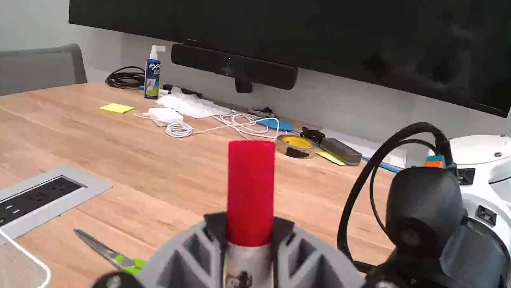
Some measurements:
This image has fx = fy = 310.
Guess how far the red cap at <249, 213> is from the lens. 10.3 cm, roughly.
